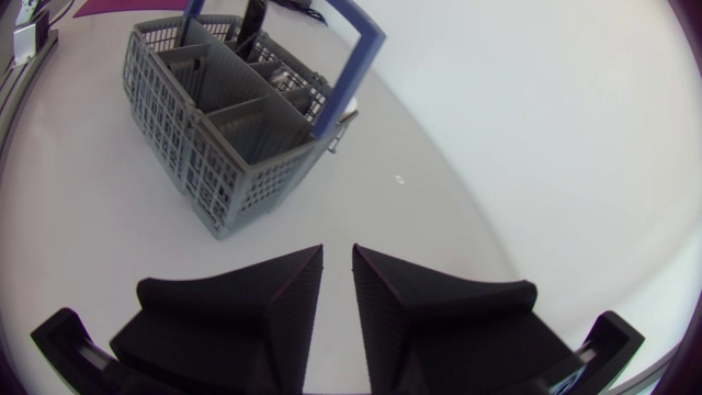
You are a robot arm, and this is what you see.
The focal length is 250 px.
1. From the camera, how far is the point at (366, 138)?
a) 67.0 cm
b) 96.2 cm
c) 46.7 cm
c
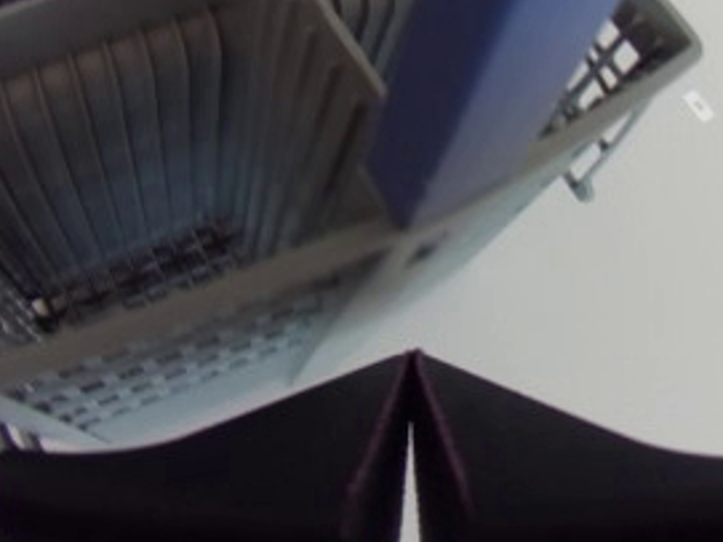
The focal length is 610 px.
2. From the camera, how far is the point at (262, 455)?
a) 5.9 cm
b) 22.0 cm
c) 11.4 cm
a
